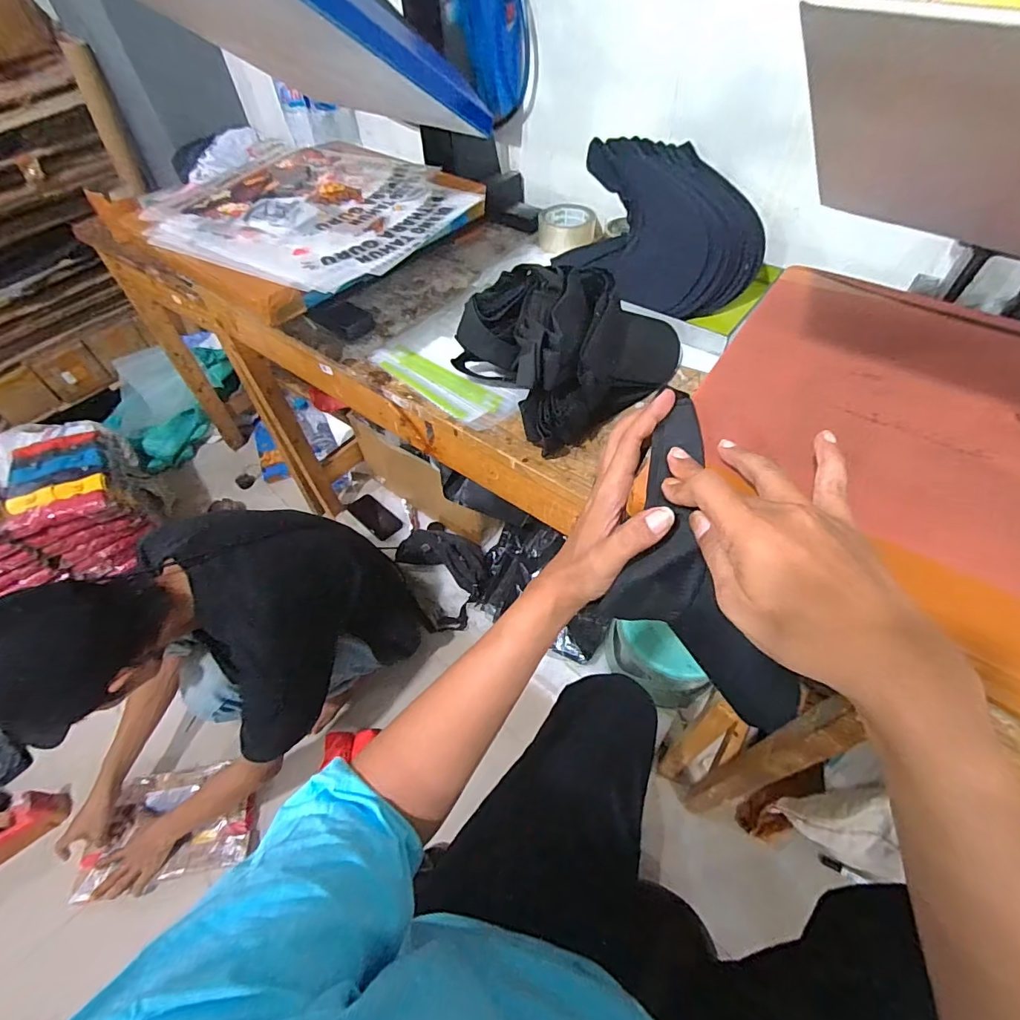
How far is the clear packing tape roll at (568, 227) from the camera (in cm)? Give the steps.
Edge pixels: (537, 229), (600, 229)
Actual span across the line of sight ≈ 11.2 cm
Span in the image = 600 - 537 = 63 px
Focal length ≈ 490 px
Depth = focal length * actual span / span in the image = 490 * 11.2 / 63 = 87.1 cm
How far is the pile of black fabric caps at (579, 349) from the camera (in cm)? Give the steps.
Edge pixels: (500, 273), (633, 405)
Actual span across the line of sight ≈ 23.0 cm
Span in the image = sqrt((633 - 500)^2 + (405 - 273)^2) = 187 px
Depth = focal length * actual span / span in the image = 490 * 23.0 / 187 = 60.3 cm
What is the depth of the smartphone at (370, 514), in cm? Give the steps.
Edge pixels: (355, 499), (394, 534)
Actual span across the line of sight ≈ 15.1 cm
Span in the image = sqrt((394 - 355)^2 + (534 - 499)^2) = 52 px
Depth = focal length * actual span / span in the image = 490 * 15.1 / 52 = 142.3 cm
